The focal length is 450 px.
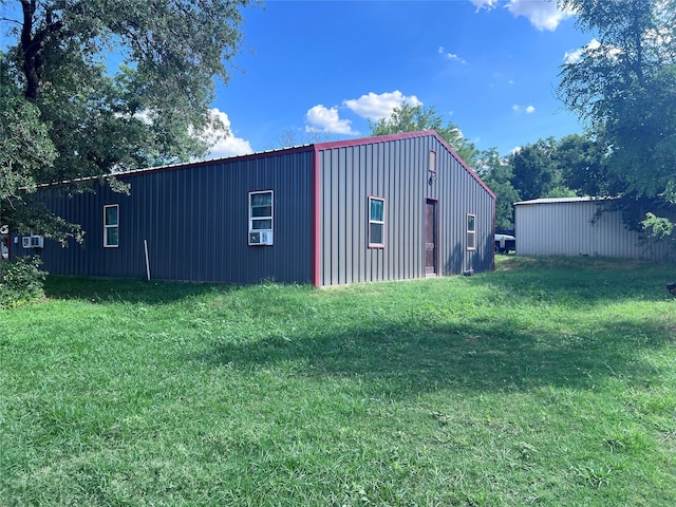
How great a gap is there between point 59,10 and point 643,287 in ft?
44.0

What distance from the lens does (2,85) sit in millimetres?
7414

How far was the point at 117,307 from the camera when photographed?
805 centimetres

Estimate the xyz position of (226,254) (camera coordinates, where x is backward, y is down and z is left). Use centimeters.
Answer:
(-1034, 1, 254)

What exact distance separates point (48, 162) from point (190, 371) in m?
5.42

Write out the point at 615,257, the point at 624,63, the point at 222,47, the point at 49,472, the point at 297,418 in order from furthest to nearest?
the point at 615,257
the point at 222,47
the point at 624,63
the point at 297,418
the point at 49,472

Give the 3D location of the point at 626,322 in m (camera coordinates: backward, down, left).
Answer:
(-6.66, 1.02, -4.24)

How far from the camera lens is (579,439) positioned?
286 cm

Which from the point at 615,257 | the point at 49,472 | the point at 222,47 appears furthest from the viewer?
the point at 615,257

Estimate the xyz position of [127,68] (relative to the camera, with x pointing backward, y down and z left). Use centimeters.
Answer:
(-1791, -731, 831)

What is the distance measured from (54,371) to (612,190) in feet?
62.8

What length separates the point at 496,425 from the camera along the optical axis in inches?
120

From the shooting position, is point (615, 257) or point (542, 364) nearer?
point (542, 364)

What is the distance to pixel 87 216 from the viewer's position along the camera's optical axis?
43.8ft

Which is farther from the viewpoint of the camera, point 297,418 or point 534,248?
point 534,248

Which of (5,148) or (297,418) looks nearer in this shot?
(297,418)

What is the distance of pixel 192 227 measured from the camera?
10.9 meters

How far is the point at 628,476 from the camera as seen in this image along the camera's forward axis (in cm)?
245

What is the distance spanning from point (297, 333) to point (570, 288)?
7.02 meters

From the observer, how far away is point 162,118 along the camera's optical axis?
35.9 feet

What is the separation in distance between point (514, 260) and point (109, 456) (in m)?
18.4

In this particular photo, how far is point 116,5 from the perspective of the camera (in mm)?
7559

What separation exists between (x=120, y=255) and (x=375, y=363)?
1025 centimetres
